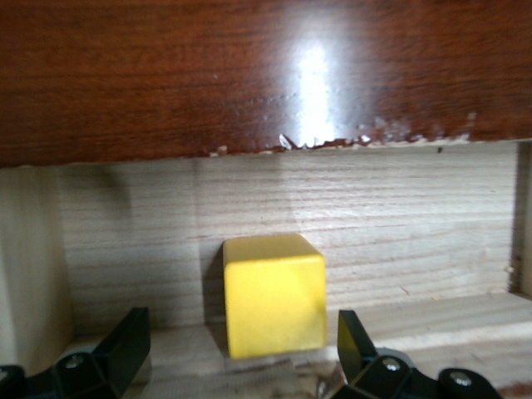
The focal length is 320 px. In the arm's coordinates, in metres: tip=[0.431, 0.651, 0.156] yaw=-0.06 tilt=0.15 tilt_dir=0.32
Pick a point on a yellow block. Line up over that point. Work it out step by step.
Yellow block: at (273, 293)
Where the gripper would land: (246, 317)
Offset right in the image ≈ 0.012 m
Offset up in the image ≈ 0.015 m
Image right, in the arm's axes = (cos(yaw), sin(yaw)) = (cos(-0.06), sin(-0.06)) = (0.998, -0.060)
Image up, in the arm's axes = (-sin(yaw), cos(yaw)) = (0.060, 0.998)
Move = offset right * image right + offset up * image up = 0.012 * (0.998, -0.060) + 0.015 * (0.060, 0.998) = (0.013, 0.014) m
New position = tip + move = (0.431, 0.651) + (0.013, 0.014) = (0.444, 0.665) m
Distance to move = sqrt(0.013^2 + 0.014^2) = 0.019 m
Lined up before the move (within 0.02 m)? 0.019 < 0.02, so yes
